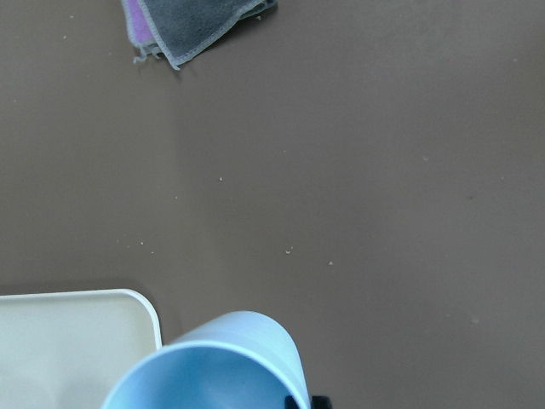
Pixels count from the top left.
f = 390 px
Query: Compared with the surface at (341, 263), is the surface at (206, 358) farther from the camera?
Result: No
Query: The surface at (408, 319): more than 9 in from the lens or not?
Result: Yes
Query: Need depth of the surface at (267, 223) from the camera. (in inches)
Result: 12.9
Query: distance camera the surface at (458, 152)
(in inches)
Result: 11.5
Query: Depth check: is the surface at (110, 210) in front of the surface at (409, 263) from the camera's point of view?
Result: No
